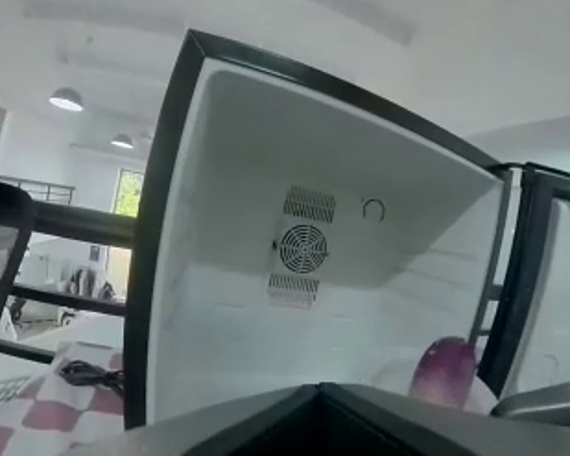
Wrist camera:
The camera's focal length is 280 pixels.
What's the camera-distance offset of the spot at (344, 17) beyond the spot at (543, 403)?
a) 2.68 m
b) 0.69 m
c) 1.36 m
d) 5.26 m
-> a
Depth to the eggplant at pixel (445, 372), please.
a) 0.34 m
b) 0.10 m
c) 0.18 m
d) 0.06 m
-> c
At what distance from the camera does the spot at (510, 102) appear?
a) 1.21 m
b) 1.71 m
-> b
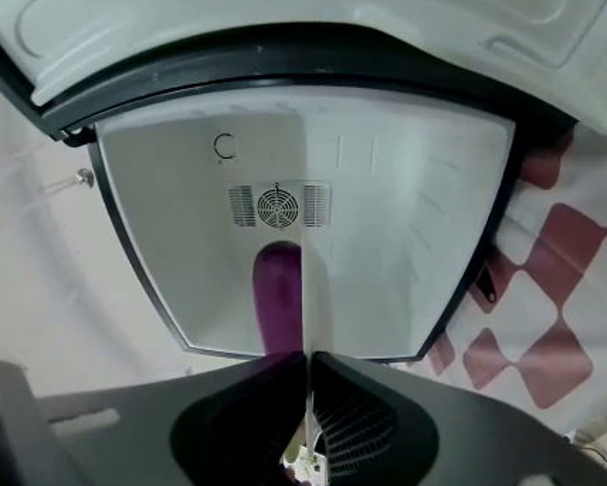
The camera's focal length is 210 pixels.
Depth to the spot at (447, 291), please.
a) 0.26 m
b) 0.55 m
c) 1.18 m
-> a
At what distance from the camera does the spot at (267, 63) appear?
a) 0.23 m
b) 0.50 m
c) 0.05 m
d) 0.11 m
-> d
